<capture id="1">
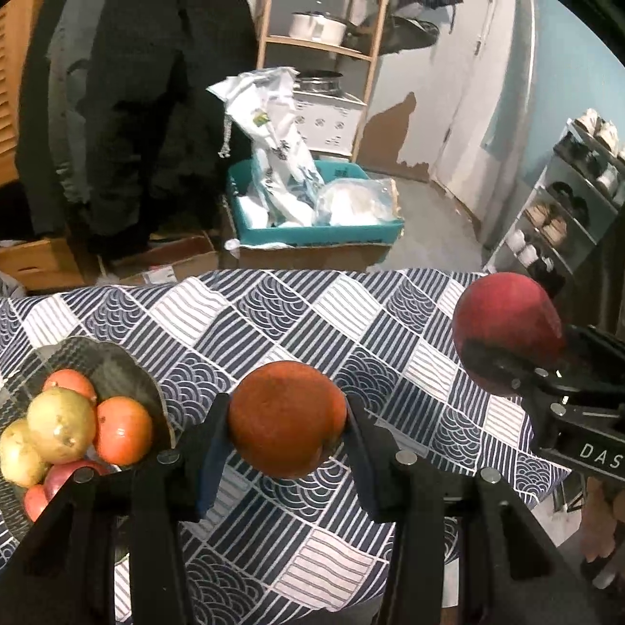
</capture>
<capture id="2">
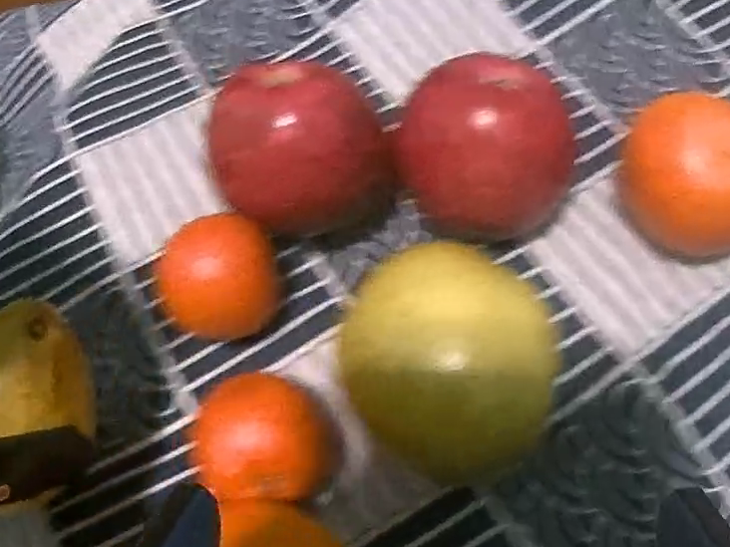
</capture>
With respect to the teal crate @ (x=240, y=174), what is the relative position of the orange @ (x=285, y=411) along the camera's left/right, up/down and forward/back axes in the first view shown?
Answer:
Right 10.0 centimetres, then down 36.3 centimetres, then back 49.7 centimetres
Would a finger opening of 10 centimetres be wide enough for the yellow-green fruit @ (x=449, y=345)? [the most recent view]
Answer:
Yes
